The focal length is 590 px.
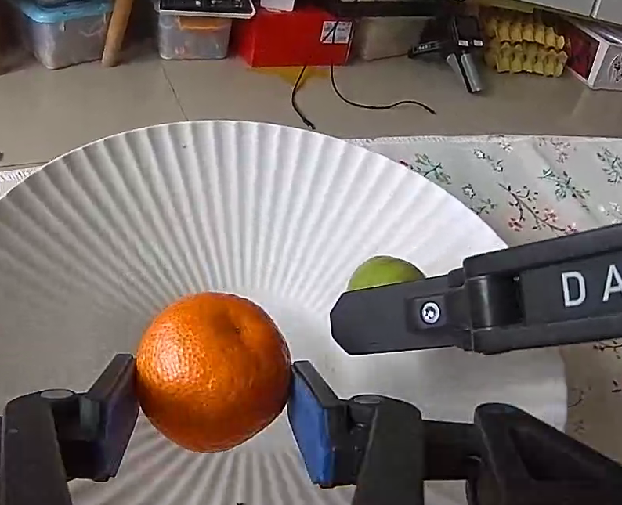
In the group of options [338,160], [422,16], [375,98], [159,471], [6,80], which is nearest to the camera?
[159,471]

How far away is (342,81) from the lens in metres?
1.14

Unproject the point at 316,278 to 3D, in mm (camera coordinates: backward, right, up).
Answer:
(-232, 2, -10)

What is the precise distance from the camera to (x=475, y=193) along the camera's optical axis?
32.9 cm

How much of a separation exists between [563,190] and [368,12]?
92.2 centimetres

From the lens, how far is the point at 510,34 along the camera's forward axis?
4.405 ft

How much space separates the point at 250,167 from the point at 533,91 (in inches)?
51.85

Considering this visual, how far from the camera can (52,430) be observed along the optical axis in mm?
86

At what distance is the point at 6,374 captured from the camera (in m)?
0.15

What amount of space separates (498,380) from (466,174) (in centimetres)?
17.9

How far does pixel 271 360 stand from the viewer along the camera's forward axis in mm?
136

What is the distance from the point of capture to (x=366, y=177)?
0.25 meters

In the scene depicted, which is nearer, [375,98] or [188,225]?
[188,225]

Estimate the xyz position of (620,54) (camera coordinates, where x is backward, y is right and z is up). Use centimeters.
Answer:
(-146.5, 92.5, 55.6)

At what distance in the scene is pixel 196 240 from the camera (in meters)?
0.23

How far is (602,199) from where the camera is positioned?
0.37 m

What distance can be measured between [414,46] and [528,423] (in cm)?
130.4

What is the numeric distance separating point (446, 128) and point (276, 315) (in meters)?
0.95

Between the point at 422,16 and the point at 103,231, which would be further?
the point at 422,16

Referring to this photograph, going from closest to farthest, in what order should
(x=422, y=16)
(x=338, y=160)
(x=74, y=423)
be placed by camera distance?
(x=74, y=423) → (x=338, y=160) → (x=422, y=16)

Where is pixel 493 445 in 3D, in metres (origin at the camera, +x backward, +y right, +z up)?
(-0.088, 0.030, -0.031)

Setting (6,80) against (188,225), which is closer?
(188,225)

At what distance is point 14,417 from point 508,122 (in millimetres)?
1239
